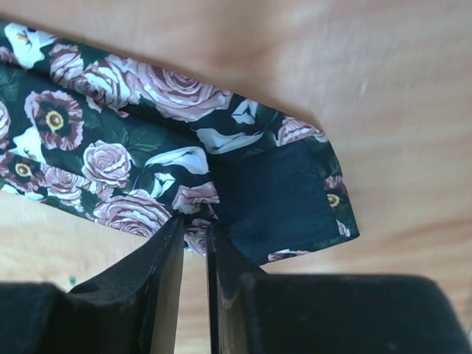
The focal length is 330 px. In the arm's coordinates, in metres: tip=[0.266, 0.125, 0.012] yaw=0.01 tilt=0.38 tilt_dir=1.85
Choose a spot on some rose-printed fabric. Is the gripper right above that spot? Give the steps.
Rose-printed fabric: pixel (85, 130)
Going straight down, the gripper lands at: (193, 224)
Error right in the picture ≈ -0.039 m
Error up in the picture ≈ 0.046 m
Picture right, in the arm's axes = (cos(yaw), sin(yaw)) = (cos(0.01), sin(0.01)) = (1.000, 0.010)
Picture up, in the arm's axes = (-sin(yaw), cos(yaw)) = (-0.010, 1.000)
Move = error right × picture right + error up × picture up = -0.039 × (1.000, 0.010) + 0.046 × (-0.010, 1.000) = (-0.039, 0.046) m
Target = tip + move = (0.266, 0.125) + (-0.039, 0.046) = (0.227, 0.171) m
Distance to move = √((-0.039)² + 0.046²) = 0.060 m
Lined up (within 0.02 m)? 0.060 ≥ 0.02, so no
